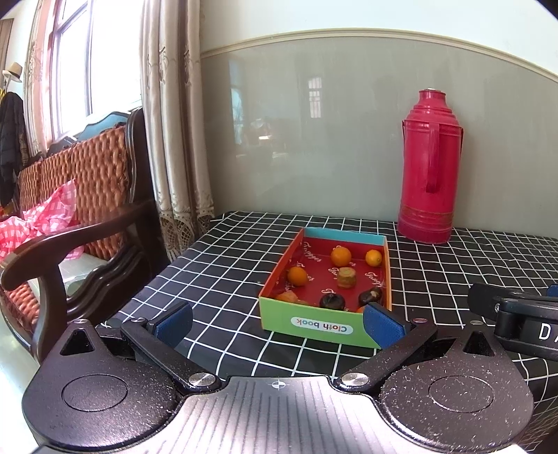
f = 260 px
Assess if the tall red thermos located at 430,167 is at a larger distance from the camera than the shallow cardboard box located at 321,327. Answer: yes
Range to point 336,116 in cm? Answer: 62.3 cm
Does the camera see point 248,418 from a shorter distance than point 382,160? Answer: yes
Which is nearer in depth, point 338,97 or point 359,204? Answer: point 338,97
The shallow cardboard box located at 321,327 is how far from the tall red thermos located at 430,167 in cm? Answer: 39.6 cm
